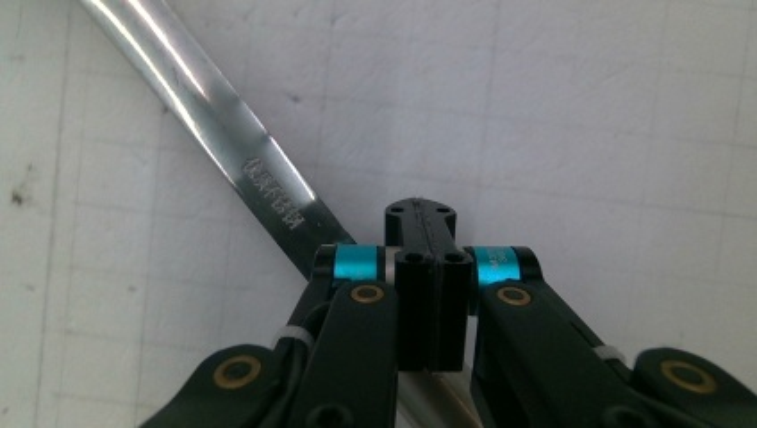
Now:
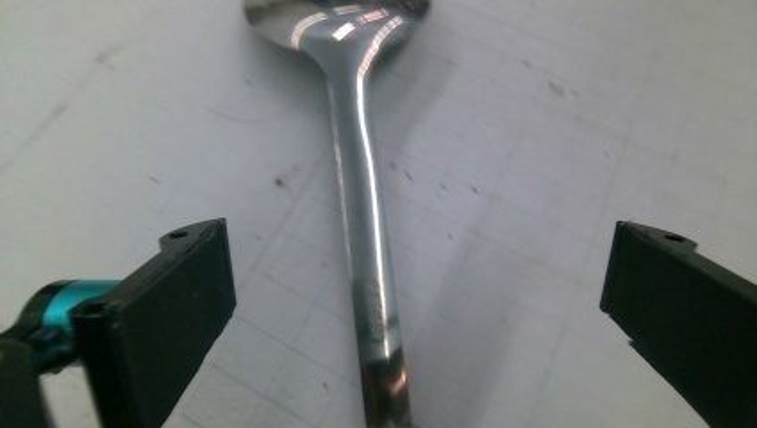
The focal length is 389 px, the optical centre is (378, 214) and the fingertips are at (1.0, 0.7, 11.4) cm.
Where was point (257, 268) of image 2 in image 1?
[48, 328]
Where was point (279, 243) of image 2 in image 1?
[60, 283]
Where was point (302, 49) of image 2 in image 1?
out of view
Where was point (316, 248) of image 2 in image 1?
[113, 271]
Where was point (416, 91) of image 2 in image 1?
out of view
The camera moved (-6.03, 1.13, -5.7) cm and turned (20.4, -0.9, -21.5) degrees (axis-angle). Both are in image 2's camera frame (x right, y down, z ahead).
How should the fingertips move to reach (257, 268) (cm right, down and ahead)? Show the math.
Same point in image 1: (48, 328)
Lens distortion: small
With the camera's turn undone = (48, 328) rotated by (-20.4, 0.9, 21.5) degrees = (-28, 341)
Parallax in x = -28 - 257 = -285 px
Pixels from centre = -28 - 378 = -406 px
Depth = (focal length × move right - pixels from centre × move ahead) / parallax = (389 × (-6.03) - (-406) × (-5.7)) / (-285) = (-2345.67 - 2314.2) / (-285) = -4659.87 / (-285) = 16.4 cm
Right of the camera = (x - centre x) × depth / focal length = (257 - 378) × 16.4 / 389 = -5.1 cm
Down from the camera = (y - centre y) × depth / focal length = (268 - 214) × 16.4 / 389 = 2.3 cm
Offset = (right, down, depth) - fingertips = (-5.1, 2.3, 16.4) - (1.0, 0.7, 11.4) = (-6.1, 1.6, 5.0) cm
If I closed now, would that point be between the fingertips? no
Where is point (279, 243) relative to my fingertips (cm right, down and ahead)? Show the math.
Same point in image 1: (60, 283)
Lens distortion: small
With the camera's turn undone = (60, 283) rotated by (-20.4, 0.9, 21.5) degrees = (17, 299)
Parallax in x = 17 - 279 = -262 px
Pixels from centre = 17 - 378 = -361 px
Depth = (focal length × move right - pixels from centre × move ahead) / parallax = (389 × (-6.03) - (-361) × (-5.7)) / (-262) = (-2345.67 - 2057.7) / (-262) = -4403.37 / (-262) = 16.8 cm
Right of the camera = (x - centre x) × depth / focal length = (279 - 378) × 16.8 / 389 = -4.3 cm
Down from the camera = (y - centre y) × depth / focal length = (243 - 214) × 16.8 / 389 = 1.3 cm
Offset = (right, down, depth) - fingertips = (-4.3, 1.3, 16.8) - (1.0, 0.7, 11.4) = (-5.3, 0.6, 5.4) cm
If I closed now, would that point be between the fingertips? no
